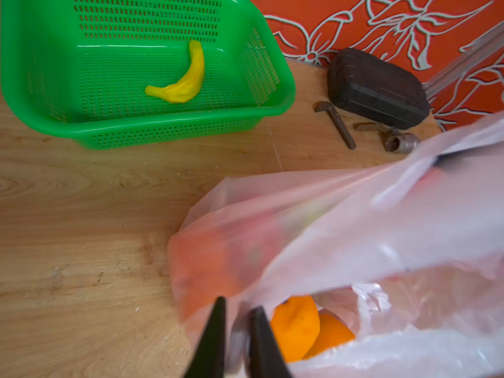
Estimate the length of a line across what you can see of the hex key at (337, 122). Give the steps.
Physical size ≈ 11.7 cm
Opposite edges: (318, 101), (354, 140)
Apparent size = √((354 − 318)² + (140 − 101)²) = 53 px
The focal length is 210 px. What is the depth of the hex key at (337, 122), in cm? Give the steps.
Depth = focal length × physical size / apparent size = 210 × 11.7 / 53 = 46.4 cm
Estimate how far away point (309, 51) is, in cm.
56.4
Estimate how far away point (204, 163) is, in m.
0.365
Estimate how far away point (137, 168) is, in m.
0.329
